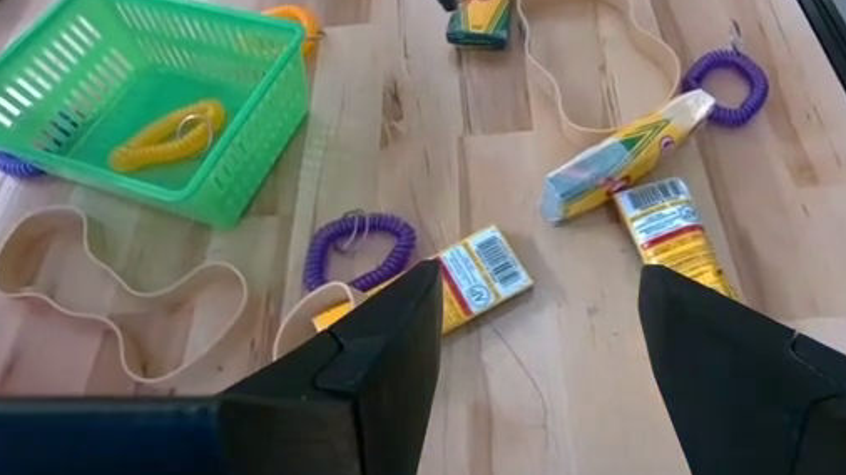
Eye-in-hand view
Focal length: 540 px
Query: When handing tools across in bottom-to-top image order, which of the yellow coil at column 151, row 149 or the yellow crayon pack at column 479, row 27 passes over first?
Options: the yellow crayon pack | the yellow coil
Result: the yellow coil
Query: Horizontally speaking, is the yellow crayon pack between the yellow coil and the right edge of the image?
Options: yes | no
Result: yes
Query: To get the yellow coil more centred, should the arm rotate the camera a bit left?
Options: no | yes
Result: yes
